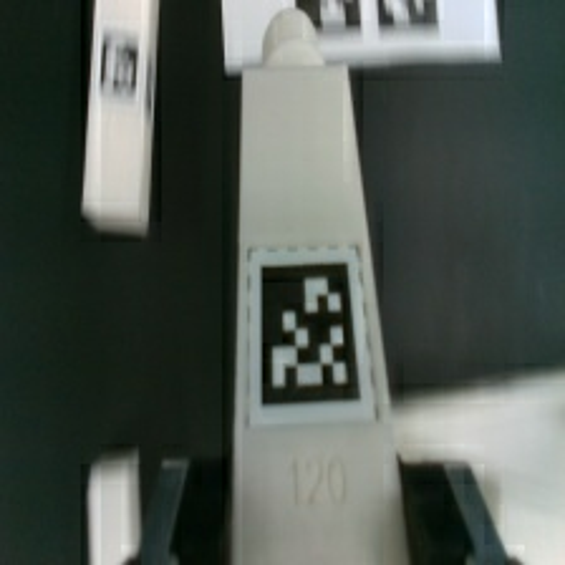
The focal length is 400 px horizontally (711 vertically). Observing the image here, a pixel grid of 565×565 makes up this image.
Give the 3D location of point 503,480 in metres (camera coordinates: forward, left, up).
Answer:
(0.287, -0.156, -0.082)

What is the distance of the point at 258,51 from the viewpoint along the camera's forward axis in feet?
0.92

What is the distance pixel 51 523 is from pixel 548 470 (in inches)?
13.30

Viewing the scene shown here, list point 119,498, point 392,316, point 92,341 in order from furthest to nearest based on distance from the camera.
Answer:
1. point 392,316
2. point 92,341
3. point 119,498

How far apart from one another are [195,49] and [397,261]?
0.538 feet

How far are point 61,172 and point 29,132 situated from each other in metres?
0.02

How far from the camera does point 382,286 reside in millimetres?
284

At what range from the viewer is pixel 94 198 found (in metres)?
0.23

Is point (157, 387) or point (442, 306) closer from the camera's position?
point (157, 387)

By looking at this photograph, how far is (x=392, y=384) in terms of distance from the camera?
28.1 cm

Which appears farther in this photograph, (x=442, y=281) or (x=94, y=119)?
(x=442, y=281)

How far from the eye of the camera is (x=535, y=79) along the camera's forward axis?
0.32 meters

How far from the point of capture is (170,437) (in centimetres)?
25.4

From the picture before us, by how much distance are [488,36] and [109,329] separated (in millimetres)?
301

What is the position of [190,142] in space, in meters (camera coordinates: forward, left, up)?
(0.268, 0.064, 0.051)

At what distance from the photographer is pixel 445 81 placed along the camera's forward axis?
0.30 m

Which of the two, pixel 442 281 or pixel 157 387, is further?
pixel 442 281

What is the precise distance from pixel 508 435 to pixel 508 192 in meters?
0.10

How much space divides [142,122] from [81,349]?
0.09m

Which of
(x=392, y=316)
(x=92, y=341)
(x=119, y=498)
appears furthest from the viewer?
(x=392, y=316)

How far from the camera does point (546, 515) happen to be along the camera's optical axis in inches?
11.41

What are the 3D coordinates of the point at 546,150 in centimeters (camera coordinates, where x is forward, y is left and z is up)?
(31.3, -20.3, 5.6)

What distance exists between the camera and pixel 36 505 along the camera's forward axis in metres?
0.24
